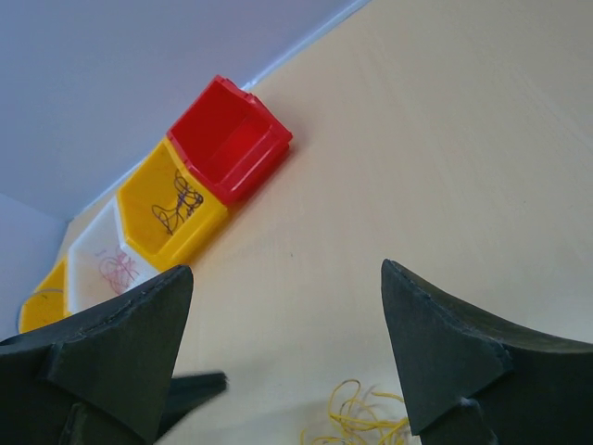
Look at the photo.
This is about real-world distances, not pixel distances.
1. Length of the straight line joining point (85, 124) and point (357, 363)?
Around 69.4 cm.
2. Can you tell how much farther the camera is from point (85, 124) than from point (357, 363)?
Around 41.7 cm.
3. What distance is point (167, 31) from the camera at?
Around 58.6 cm.
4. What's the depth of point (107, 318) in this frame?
Around 8.9 cm.
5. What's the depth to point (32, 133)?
Around 71.3 cm.
